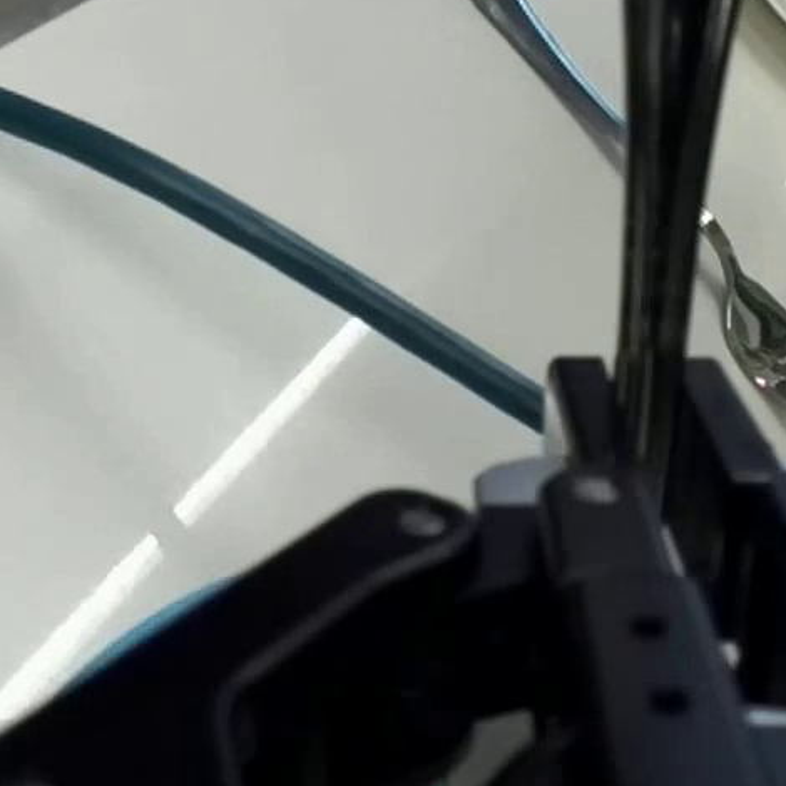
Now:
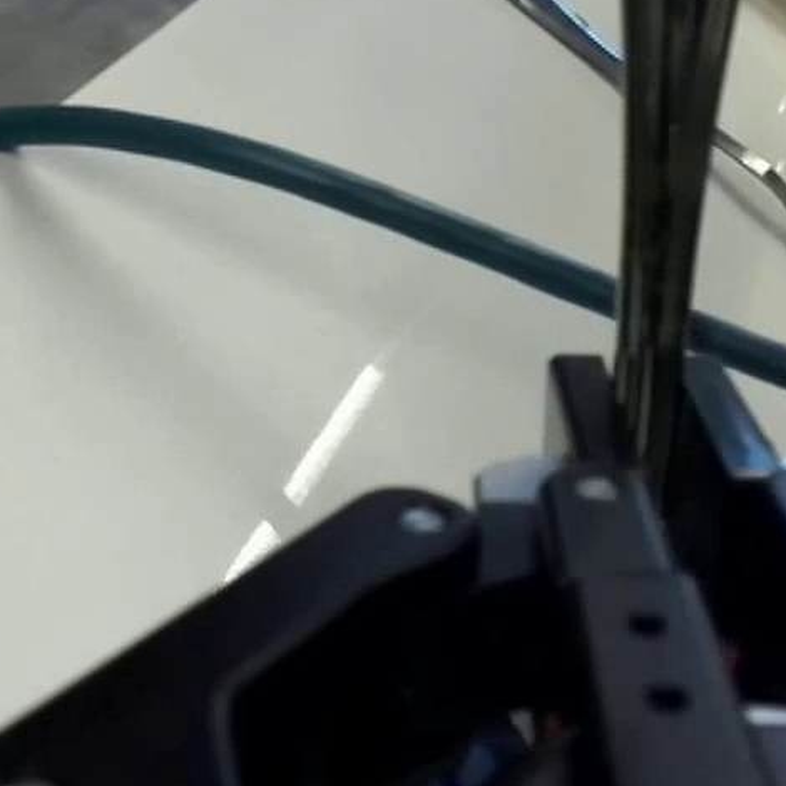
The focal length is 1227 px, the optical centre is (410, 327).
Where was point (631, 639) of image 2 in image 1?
on the gripper
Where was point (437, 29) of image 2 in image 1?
[394, 29]
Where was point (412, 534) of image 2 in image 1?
on the gripper
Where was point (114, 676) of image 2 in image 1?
on the gripper
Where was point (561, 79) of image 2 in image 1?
[515, 97]
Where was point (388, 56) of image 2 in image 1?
[335, 52]
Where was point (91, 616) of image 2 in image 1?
out of view
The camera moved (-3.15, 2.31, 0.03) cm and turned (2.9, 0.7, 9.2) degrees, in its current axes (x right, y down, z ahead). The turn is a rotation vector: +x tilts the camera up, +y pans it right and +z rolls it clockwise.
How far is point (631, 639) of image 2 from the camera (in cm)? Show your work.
Match in image 1: it moves with the camera, so can't triangulate
Depth ≈ 9.5 cm
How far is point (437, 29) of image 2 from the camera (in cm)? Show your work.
Match in image 1: (394, 29)
Lens distortion: small
Without the rotation = (394, 29) rotated by (-2.9, -0.7, -9.2) degrees = (337, 101)
Disparity in x = 337 − 437 = -100 px
Pixels from centre = 337 − 410 = -73 px
Depth = (focal length × move right − pixels from centre × move ahead) / disparity = (1227 × (-3.15) − (-73) × 0.03) / (-100) = (-3865.05 − (-2.19)) / (-100) = -3862.86 / (-100) = 38.6 cm
